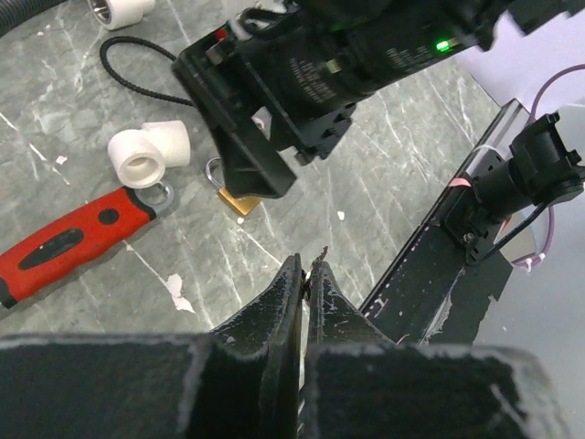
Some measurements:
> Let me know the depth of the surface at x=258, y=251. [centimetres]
34.7
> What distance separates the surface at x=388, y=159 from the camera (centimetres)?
46.7
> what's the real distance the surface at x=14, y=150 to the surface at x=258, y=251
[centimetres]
19.4
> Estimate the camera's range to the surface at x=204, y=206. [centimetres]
34.5
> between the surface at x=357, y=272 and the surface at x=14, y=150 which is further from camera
surface at x=357, y=272
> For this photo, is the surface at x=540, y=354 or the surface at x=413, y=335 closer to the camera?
surface at x=413, y=335
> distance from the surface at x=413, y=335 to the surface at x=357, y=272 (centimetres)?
8.3
